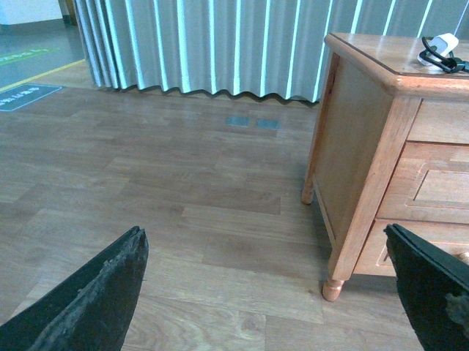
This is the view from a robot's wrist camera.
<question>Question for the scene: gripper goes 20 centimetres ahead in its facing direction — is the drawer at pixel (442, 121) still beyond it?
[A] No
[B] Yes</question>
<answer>[B]</answer>
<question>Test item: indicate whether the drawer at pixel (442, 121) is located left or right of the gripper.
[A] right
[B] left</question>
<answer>[A]</answer>
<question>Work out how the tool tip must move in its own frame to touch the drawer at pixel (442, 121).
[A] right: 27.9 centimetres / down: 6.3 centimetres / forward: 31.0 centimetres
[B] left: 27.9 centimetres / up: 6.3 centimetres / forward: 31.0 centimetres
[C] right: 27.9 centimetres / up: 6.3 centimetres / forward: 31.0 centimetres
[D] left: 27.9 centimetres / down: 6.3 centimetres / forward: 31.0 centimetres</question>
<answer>[A]</answer>
